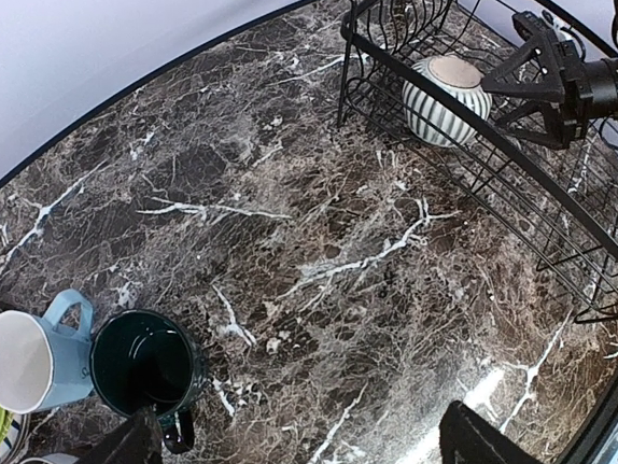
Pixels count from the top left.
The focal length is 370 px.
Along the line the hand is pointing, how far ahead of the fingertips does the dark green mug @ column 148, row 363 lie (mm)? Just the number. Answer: 183
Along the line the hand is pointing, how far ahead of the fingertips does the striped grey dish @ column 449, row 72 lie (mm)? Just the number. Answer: 311
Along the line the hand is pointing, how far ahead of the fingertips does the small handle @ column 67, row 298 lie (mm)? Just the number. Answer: 146
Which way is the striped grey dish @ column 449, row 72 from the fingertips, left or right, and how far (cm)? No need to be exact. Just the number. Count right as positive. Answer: 16
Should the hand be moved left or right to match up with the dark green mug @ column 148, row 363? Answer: left
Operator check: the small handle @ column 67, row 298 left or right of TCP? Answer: left
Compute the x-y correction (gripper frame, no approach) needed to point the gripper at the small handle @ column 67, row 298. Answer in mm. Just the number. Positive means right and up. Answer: -182, -63
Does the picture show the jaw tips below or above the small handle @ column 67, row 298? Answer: below
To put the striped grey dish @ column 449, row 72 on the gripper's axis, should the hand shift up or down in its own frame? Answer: up
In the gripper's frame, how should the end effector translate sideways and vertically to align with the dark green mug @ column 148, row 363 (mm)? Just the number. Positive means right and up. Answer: -145, -161
